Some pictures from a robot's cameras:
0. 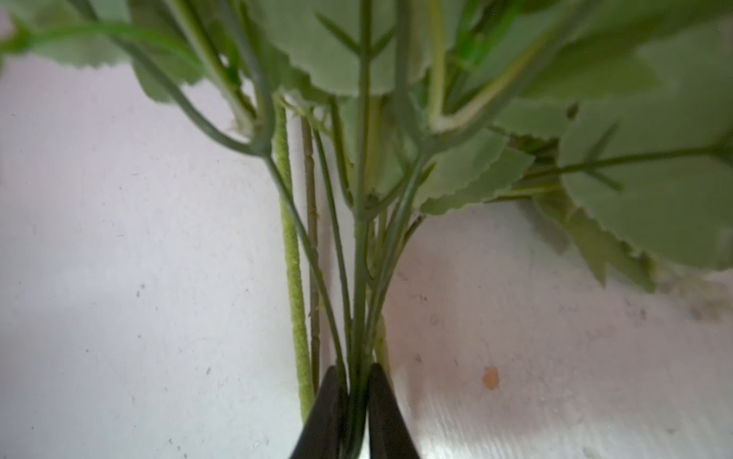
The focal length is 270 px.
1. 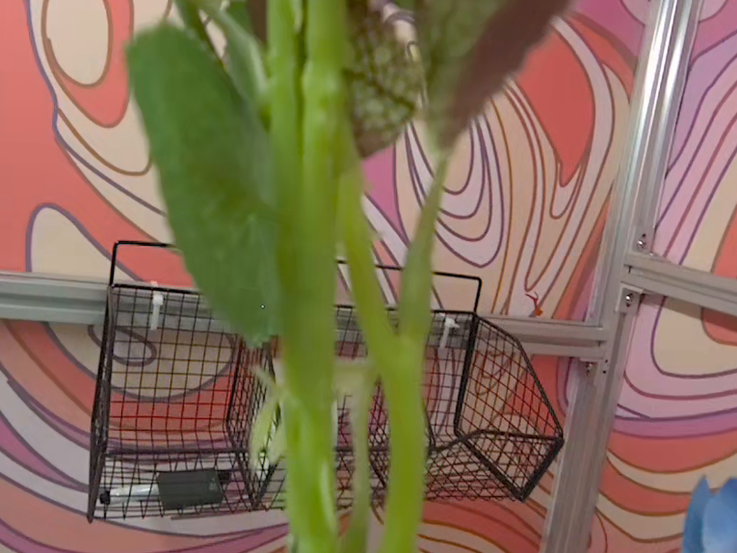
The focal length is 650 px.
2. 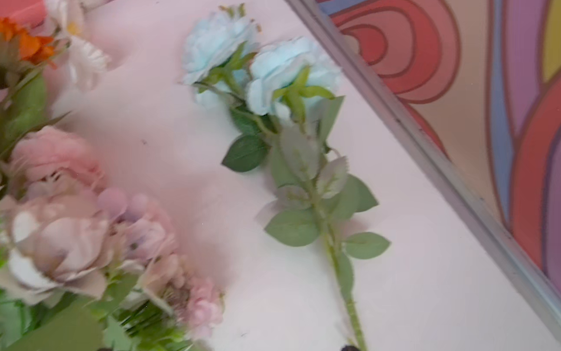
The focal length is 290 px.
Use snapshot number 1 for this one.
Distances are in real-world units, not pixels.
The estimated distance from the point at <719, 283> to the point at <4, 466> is 65.8 cm.
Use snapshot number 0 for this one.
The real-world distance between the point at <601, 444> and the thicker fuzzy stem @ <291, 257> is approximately 13.4 cm.
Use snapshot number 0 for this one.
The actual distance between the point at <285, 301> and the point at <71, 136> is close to 20.3 cm.
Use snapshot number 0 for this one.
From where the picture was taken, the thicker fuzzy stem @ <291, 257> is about 12.8 cm away.
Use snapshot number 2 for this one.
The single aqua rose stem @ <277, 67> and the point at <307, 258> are 14.6 cm apart.
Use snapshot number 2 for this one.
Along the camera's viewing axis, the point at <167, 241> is 18.1 cm out.
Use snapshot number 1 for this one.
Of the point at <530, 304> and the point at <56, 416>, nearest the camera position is the point at <56, 416>.
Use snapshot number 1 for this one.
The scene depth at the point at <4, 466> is 53.1 cm.
